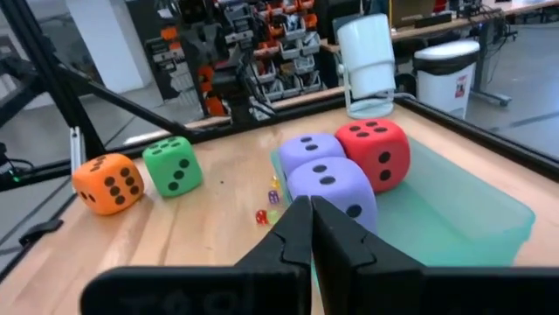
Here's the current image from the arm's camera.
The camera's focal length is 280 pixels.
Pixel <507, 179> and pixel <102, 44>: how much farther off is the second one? 446.0 cm.
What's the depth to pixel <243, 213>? 41.2 cm.
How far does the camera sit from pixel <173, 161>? 46.3 cm.
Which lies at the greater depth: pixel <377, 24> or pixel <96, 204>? Pixel <377, 24>.
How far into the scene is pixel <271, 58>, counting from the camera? 221.0 cm.
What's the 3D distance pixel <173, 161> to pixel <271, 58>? 192.0 cm.
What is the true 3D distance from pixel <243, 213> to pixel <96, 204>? 25.0 cm.
